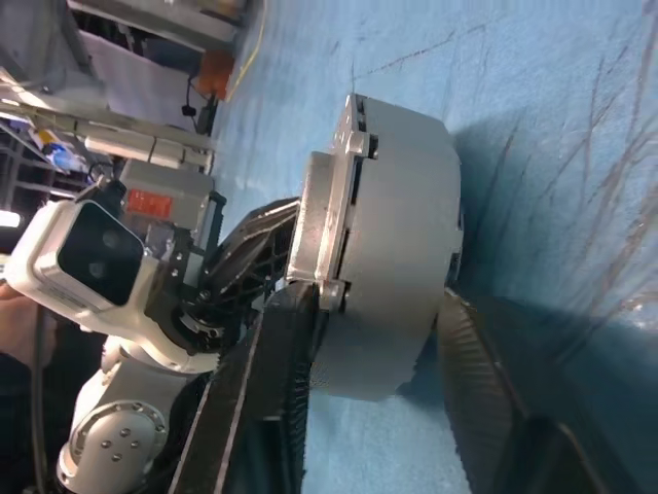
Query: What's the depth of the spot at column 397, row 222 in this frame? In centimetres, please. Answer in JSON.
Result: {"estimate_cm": 9}
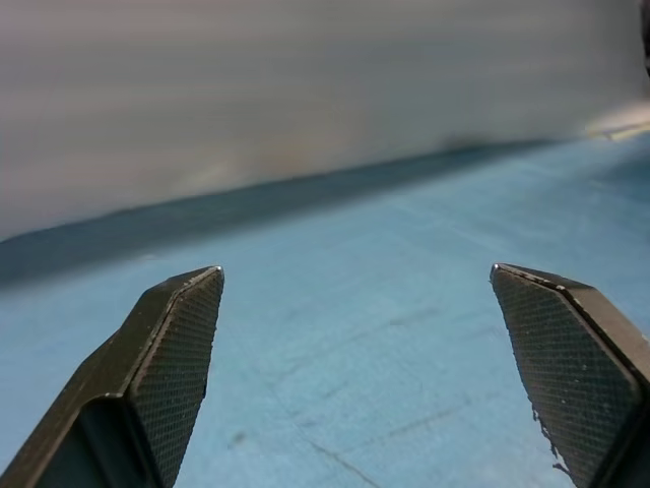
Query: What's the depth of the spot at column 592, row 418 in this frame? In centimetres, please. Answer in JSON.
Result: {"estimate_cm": 7}
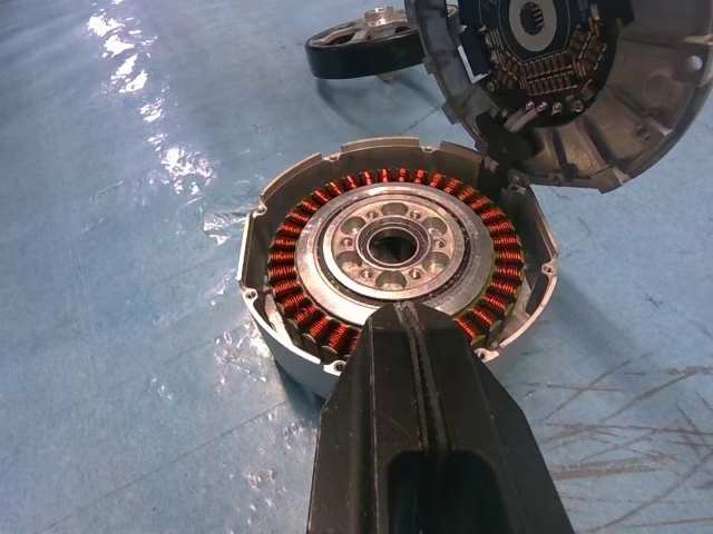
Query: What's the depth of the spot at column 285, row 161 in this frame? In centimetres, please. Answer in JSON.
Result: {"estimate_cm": 21}
